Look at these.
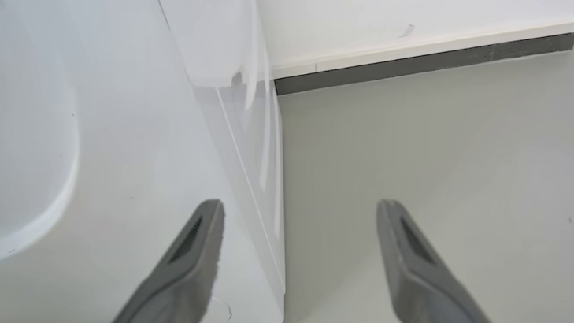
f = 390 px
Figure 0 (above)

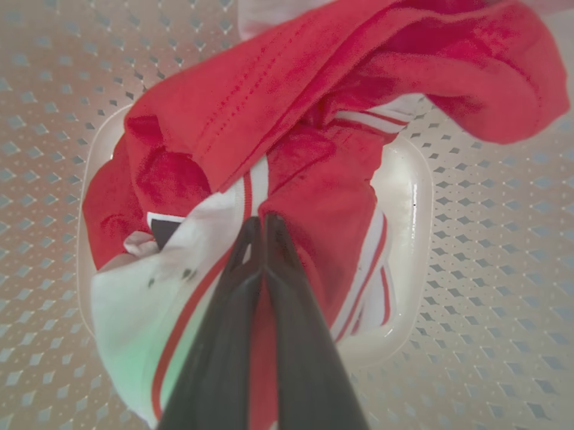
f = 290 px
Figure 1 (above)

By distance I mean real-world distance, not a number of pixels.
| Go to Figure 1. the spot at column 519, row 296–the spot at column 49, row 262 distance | 0.277 m. |
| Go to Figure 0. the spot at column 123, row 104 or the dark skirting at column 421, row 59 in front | The spot at column 123, row 104. |
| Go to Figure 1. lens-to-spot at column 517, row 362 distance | 0.171 m. |
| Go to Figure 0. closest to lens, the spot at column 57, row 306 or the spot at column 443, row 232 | The spot at column 57, row 306. |
